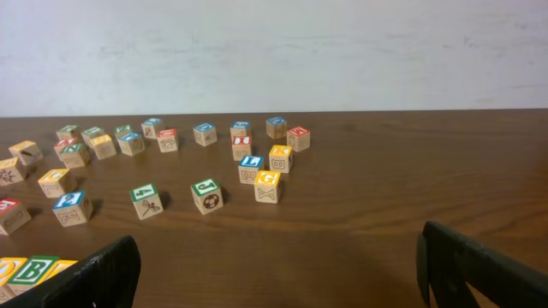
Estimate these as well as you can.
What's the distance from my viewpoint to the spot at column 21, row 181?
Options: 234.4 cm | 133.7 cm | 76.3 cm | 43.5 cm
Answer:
43.5 cm
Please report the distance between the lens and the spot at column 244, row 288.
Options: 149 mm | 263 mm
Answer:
263 mm
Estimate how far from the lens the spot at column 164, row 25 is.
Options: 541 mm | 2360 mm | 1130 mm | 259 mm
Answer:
541 mm
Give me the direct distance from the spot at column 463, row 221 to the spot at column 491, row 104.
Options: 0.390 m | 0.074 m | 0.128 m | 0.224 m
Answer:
0.390 m
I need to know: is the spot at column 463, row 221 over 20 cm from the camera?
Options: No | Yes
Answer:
Yes
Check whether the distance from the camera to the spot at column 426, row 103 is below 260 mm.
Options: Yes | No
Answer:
No
